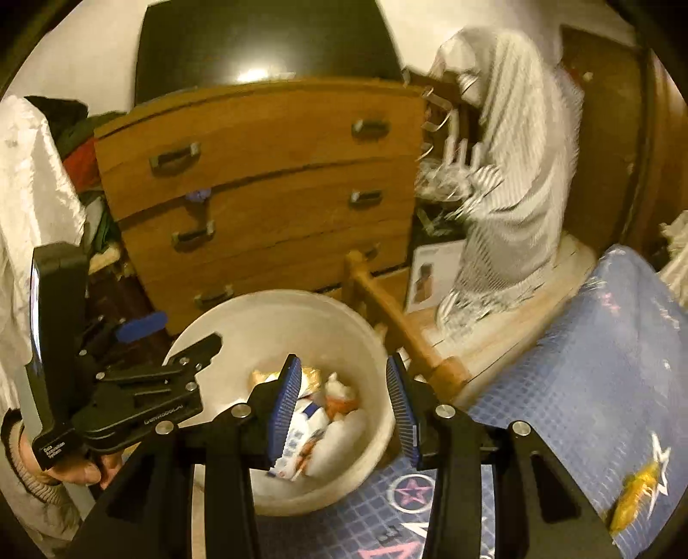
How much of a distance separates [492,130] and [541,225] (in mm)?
520

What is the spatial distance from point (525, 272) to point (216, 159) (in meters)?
1.34

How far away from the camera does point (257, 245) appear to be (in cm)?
61.7

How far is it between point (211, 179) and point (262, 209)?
14.2 centimetres

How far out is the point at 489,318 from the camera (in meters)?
1.03

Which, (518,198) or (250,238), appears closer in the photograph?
(250,238)

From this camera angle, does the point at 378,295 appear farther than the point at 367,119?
No

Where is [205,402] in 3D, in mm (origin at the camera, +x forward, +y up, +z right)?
(315, -153, -193)

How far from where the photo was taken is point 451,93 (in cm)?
90.9

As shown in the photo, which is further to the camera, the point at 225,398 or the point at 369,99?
the point at 369,99

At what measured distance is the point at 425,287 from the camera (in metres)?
0.98

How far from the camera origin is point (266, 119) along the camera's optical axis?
439 millimetres

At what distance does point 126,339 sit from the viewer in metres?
0.17

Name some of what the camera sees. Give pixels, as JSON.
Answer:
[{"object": "yellow wrapper", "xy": [634, 495]}]

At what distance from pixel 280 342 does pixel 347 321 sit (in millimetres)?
120

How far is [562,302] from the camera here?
109.0 cm

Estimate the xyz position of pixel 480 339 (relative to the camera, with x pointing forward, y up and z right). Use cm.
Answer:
(95.7, -18.2, 55.3)

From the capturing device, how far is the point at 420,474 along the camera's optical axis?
190mm
